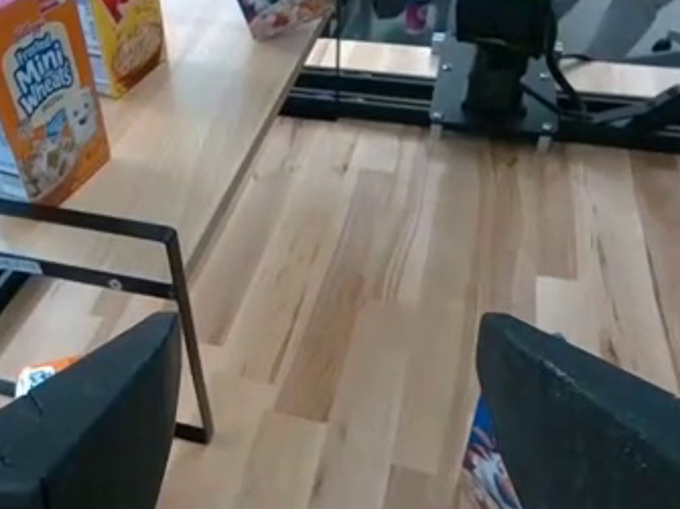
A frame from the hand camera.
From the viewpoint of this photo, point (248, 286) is 54 centimetres away.
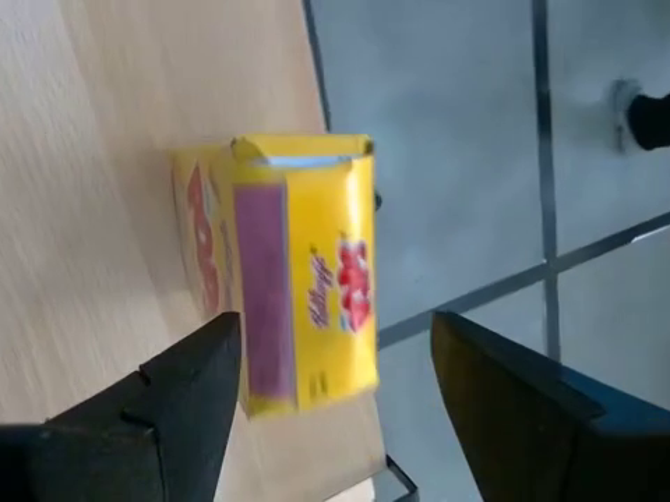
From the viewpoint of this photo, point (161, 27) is 19 centimetres away.
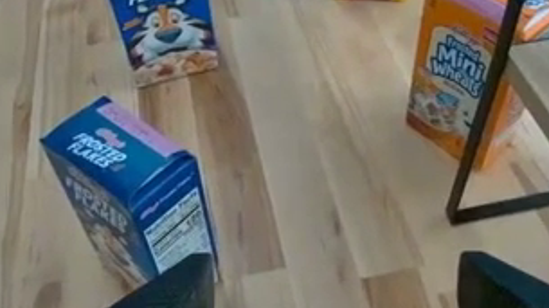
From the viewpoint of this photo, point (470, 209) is 40 centimetres away.
